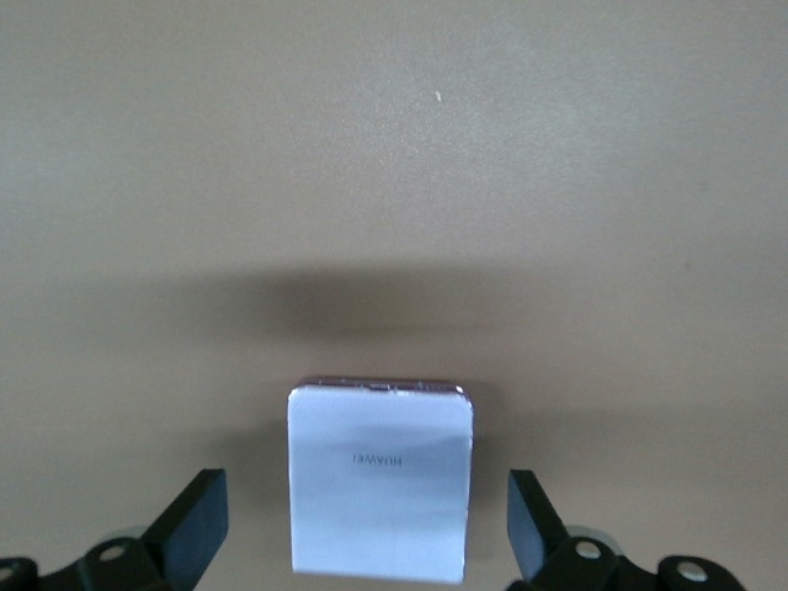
- Tell me the along-axis distance from the gripper's tips to the small white-lavender phone at (383,482). Report lengths in inches. No need to be exact.
- Looking down the gripper's axis, the fingertips are behind the small white-lavender phone at (383,482) by 1 inch.
- in gripper-cam coordinates, is the small white-lavender phone at (383,482) an up move or a down move?
- Seen from the hand camera, aiming at the small white-lavender phone at (383,482) calls for a shift down.
